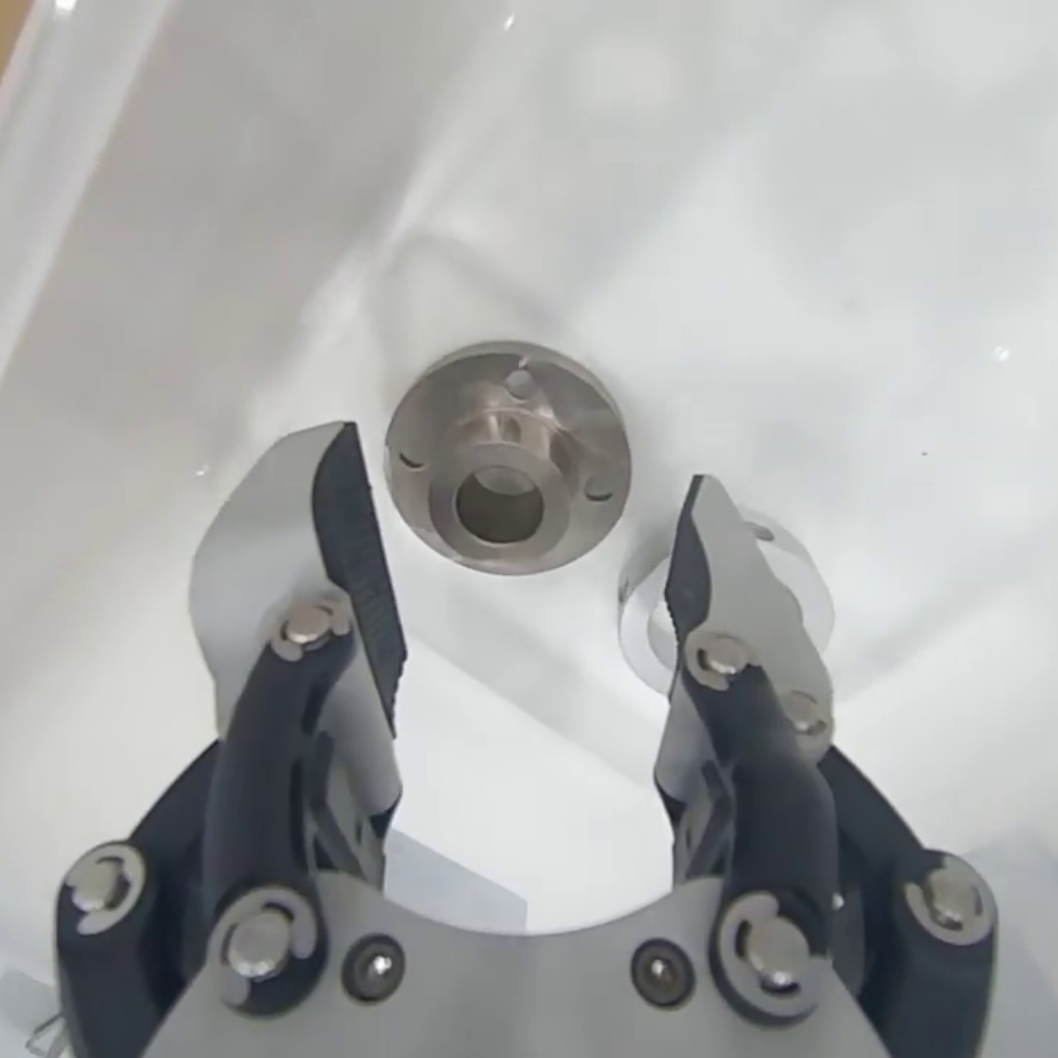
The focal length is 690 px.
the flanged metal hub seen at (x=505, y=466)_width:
55 mm.
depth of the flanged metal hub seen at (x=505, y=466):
152 mm.
